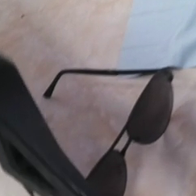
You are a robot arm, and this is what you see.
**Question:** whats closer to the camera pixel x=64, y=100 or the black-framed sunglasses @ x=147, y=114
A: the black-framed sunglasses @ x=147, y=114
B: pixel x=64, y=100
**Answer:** A

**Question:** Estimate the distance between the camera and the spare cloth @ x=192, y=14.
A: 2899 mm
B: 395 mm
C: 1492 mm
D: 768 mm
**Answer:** B

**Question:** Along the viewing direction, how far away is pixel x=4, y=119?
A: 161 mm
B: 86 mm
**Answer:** A

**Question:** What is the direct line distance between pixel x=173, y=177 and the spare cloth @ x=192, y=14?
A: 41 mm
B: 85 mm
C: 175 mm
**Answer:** C

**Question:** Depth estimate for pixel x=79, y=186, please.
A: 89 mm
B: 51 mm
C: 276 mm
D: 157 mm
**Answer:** D

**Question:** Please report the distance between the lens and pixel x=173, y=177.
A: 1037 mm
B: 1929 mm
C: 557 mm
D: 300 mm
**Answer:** D

